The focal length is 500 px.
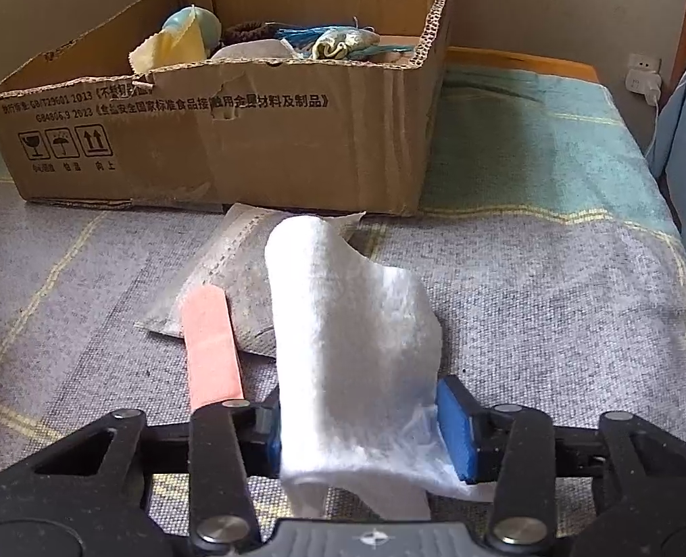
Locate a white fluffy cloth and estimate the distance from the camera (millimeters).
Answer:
[353,344], 135 millimeters

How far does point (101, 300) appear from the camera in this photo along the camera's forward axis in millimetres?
211

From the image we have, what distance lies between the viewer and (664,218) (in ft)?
0.734

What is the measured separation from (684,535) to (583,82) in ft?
1.241

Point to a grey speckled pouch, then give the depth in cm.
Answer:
(229,263), 19.9 cm

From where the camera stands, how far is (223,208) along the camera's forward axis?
0.245m

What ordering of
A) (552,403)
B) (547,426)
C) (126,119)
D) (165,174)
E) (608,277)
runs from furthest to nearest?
(165,174) > (126,119) > (608,277) > (552,403) > (547,426)

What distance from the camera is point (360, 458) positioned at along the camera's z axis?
0.378 ft

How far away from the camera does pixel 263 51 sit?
30.9 cm

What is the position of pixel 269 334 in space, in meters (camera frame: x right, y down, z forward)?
(-0.027, 0.020, 0.181)

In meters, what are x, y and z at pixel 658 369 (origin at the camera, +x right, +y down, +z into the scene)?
(0.113, 0.034, 0.154)

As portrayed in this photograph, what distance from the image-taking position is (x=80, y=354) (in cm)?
19.0

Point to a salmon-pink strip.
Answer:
(211, 344)

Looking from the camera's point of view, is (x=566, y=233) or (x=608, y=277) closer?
(x=608, y=277)

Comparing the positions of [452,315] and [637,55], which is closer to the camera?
[452,315]

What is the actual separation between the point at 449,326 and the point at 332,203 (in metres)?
0.079

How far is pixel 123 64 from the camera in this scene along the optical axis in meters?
0.348

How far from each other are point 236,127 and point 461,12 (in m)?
1.042

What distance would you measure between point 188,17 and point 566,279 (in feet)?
1.046

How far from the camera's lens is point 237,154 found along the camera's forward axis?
219 millimetres
